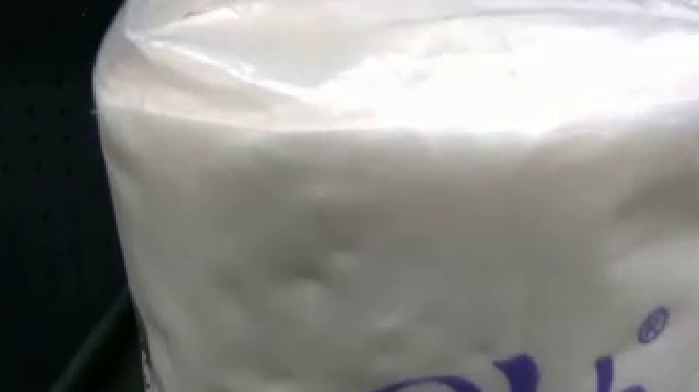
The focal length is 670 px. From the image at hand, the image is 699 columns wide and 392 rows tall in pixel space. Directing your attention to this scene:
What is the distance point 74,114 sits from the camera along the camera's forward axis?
544 millimetres

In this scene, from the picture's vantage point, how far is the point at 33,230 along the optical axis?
56.6cm

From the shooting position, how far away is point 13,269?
57.4 centimetres

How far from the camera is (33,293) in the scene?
1.908 feet

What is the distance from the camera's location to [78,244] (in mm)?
578

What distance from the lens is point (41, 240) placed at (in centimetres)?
57.2
